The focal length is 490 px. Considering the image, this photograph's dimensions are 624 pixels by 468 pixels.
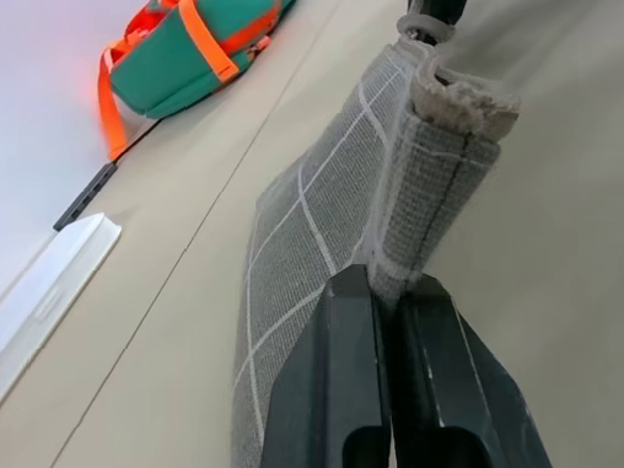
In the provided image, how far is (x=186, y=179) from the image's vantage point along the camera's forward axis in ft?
1.47

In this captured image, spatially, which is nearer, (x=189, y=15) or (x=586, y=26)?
(x=586, y=26)

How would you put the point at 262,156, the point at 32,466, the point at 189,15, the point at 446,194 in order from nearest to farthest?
the point at 446,194, the point at 32,466, the point at 262,156, the point at 189,15

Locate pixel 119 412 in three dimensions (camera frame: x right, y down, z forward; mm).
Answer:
(-101, 94, 258)

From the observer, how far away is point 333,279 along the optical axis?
0.08m

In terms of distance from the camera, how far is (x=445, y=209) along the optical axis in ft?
0.22

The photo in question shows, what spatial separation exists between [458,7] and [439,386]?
0.751 ft

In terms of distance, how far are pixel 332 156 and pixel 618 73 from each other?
0.12m

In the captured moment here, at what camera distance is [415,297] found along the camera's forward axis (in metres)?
0.07

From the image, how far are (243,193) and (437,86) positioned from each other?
28.0 cm

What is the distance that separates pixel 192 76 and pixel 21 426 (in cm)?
39.1

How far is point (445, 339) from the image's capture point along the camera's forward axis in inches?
2.59

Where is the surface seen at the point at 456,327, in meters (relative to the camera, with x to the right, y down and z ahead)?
(0.020, 0.013, 0.068)

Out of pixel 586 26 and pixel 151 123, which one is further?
pixel 151 123

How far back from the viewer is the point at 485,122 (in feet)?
0.20

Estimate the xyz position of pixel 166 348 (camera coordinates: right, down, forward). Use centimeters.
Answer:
(-8.0, 6.3, 26.9)

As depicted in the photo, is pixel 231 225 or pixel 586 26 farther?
pixel 231 225

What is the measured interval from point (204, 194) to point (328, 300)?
0.33 meters

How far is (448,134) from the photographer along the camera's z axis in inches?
2.44

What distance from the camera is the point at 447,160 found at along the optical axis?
0.207 ft

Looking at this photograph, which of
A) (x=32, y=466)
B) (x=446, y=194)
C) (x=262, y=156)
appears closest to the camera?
(x=446, y=194)

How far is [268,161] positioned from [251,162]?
2.4cm

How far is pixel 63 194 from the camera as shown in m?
0.67
